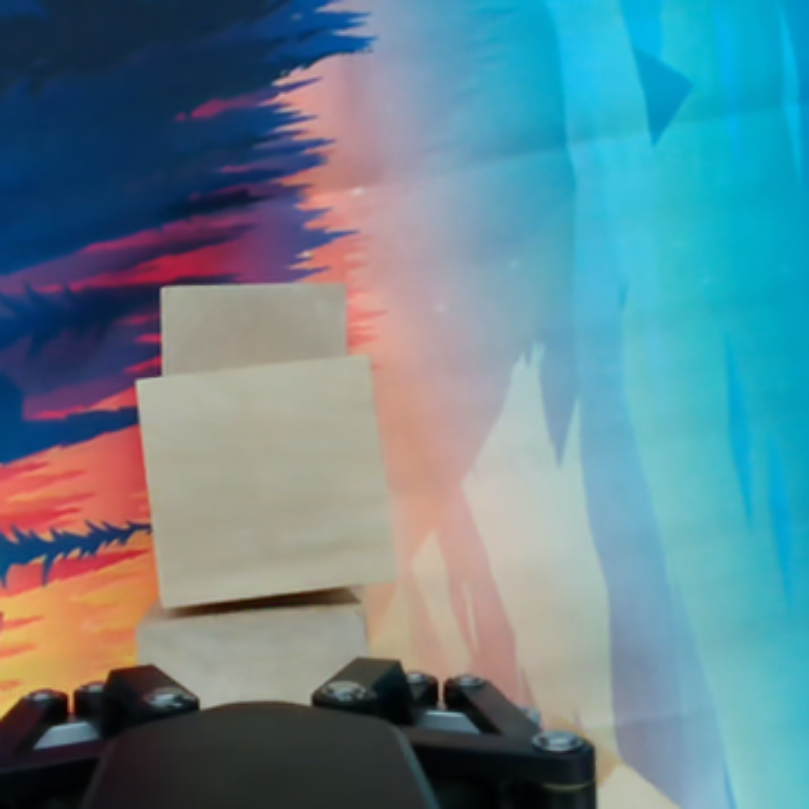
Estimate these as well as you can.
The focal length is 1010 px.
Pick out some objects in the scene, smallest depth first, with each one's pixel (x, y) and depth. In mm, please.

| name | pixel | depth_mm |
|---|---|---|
| wooden block | [270, 650] | 256 |
| wooden block | [270, 479] | 259 |
| wooden block | [203, 326] | 319 |

